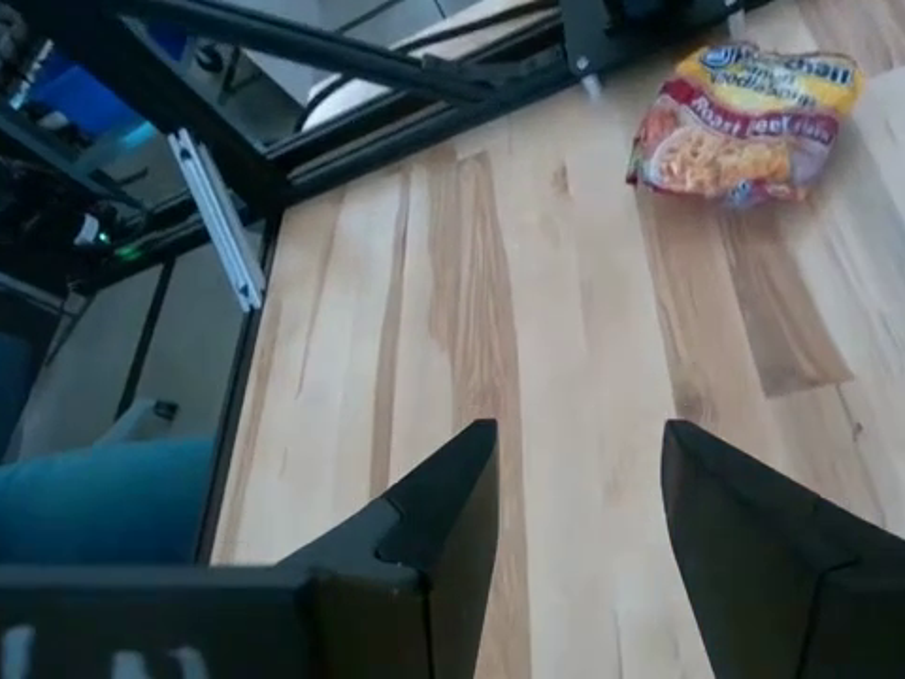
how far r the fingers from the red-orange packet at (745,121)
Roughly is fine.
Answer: 29cm.
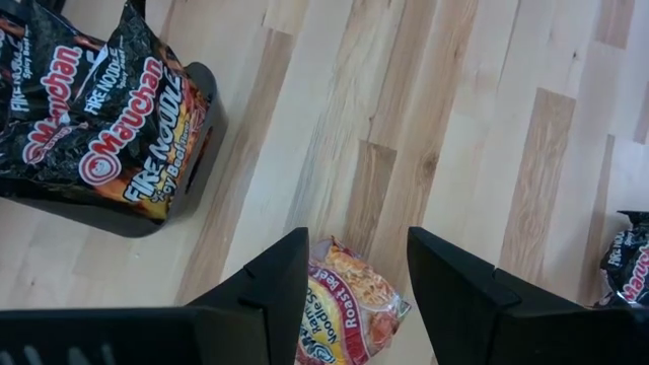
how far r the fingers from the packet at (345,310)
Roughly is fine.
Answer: 19cm.
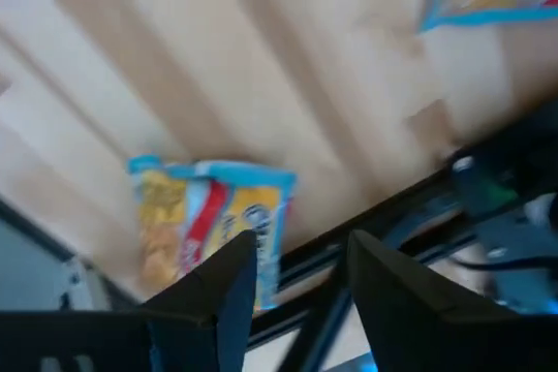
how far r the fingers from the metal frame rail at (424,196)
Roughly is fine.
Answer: 19cm.
